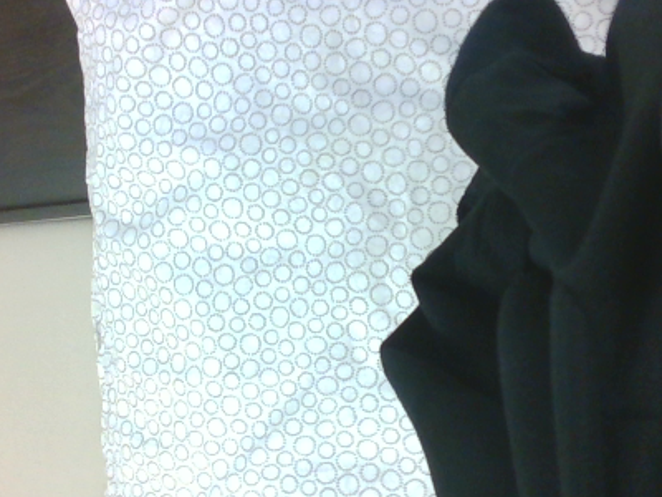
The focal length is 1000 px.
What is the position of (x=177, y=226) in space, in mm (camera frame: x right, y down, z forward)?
(-118, -17, 770)

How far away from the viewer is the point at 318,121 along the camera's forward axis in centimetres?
72.1

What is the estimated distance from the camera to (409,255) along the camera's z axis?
0.72 metres

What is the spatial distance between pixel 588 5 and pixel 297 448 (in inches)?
15.09

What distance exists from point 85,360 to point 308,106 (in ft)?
1.08

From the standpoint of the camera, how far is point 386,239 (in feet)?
2.36

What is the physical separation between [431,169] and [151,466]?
0.34 metres

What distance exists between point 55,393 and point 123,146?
0.27m

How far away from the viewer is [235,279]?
0.77 m

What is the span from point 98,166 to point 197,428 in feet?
0.73

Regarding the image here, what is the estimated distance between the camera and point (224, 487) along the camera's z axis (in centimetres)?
80.3

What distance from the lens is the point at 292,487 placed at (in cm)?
78.3

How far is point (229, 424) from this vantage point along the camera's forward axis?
78.9 centimetres

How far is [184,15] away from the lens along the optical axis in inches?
29.02

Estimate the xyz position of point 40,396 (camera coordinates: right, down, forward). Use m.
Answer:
(-0.265, 0.136, 0.909)

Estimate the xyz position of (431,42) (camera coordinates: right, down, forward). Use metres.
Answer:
(0.067, -0.139, 0.684)

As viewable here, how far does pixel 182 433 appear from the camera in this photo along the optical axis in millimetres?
804

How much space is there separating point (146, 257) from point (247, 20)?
0.652 ft
